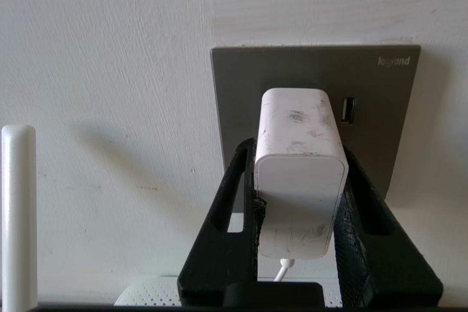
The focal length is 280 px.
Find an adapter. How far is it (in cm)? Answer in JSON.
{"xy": [300, 174], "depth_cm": 9.0}
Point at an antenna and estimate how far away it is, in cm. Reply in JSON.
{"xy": [18, 217], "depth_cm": 13.3}
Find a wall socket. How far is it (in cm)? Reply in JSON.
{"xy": [381, 109], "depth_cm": 12.3}
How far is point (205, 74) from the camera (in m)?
0.128
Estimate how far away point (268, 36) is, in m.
0.118
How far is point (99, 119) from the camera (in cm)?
14.3
